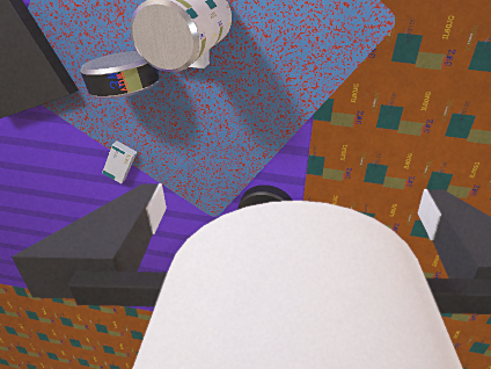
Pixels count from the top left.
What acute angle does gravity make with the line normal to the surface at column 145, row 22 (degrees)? ~0°
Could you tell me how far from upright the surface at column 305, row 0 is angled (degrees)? ~90°
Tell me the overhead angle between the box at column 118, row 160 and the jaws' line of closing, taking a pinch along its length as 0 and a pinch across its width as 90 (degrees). ~60°
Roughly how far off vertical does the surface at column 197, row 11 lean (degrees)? ~0°
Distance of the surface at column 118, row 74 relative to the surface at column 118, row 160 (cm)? ~19.1 centimetres
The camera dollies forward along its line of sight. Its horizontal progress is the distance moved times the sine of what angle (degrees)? ~38°
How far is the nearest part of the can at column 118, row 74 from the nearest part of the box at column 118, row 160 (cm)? ~10.5 centimetres
